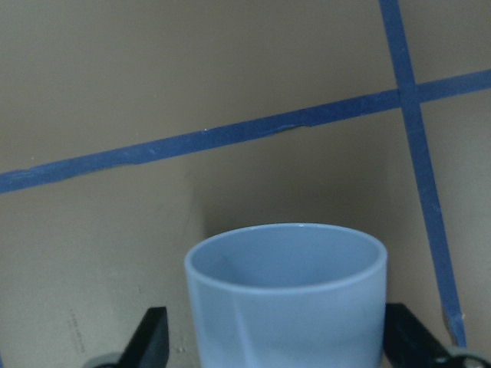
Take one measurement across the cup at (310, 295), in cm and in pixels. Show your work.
Actual size ≈ 7.7 cm
Endpoints: (189, 295), (384, 295)
Apparent size = 384 − 189 = 195 px
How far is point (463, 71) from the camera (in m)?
0.186
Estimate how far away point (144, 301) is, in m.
0.181
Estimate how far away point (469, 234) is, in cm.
19.1
